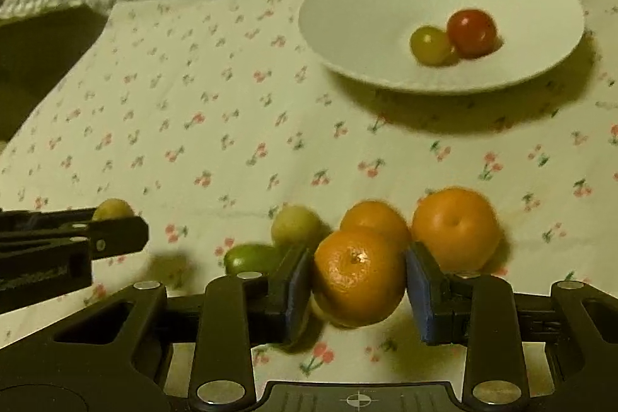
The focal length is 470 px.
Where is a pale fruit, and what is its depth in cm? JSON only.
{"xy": [297, 226], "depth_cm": 23.4}
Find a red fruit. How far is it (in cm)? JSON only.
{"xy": [473, 32], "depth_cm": 31.9}
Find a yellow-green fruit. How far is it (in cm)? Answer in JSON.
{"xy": [431, 45], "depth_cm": 32.1}
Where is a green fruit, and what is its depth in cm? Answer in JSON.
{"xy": [253, 258], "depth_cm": 21.7}
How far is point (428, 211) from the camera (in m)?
0.215
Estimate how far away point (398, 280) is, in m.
0.127
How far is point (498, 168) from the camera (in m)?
0.263
